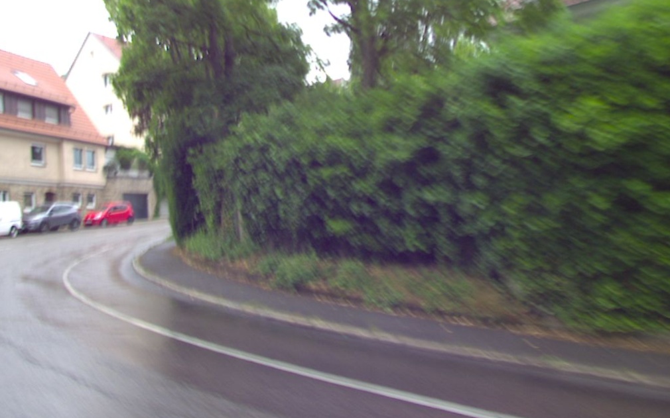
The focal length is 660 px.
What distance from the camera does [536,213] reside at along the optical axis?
886cm

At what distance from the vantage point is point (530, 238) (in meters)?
9.01

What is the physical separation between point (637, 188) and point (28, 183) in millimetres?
38630

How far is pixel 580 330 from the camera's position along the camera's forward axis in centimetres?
851

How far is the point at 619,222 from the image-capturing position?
8288 millimetres

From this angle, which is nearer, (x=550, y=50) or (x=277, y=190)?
(x=550, y=50)

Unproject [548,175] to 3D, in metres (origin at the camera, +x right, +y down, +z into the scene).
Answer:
(2.63, -0.40, 8.65)

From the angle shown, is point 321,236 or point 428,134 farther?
point 321,236

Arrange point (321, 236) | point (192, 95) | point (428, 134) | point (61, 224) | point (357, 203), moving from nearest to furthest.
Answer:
1. point (428, 134)
2. point (357, 203)
3. point (321, 236)
4. point (192, 95)
5. point (61, 224)

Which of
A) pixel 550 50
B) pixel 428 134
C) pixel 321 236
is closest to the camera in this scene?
pixel 550 50

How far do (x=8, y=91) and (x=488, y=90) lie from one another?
120ft

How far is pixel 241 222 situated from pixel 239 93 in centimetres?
311

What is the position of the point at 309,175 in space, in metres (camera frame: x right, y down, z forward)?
(-0.52, -0.63, 12.84)

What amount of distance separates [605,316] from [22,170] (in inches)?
1494

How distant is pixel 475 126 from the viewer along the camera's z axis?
9397 millimetres

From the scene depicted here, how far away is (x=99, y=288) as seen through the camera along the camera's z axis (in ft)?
45.4

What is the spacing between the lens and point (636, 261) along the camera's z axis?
822 cm

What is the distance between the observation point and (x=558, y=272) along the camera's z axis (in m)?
8.85

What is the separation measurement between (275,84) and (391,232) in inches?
233

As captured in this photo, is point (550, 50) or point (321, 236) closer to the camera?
point (550, 50)

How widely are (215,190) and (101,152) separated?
32457 mm

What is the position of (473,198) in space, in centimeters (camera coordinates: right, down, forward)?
(192, -14, 964)

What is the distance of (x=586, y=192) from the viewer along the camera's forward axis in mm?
8318
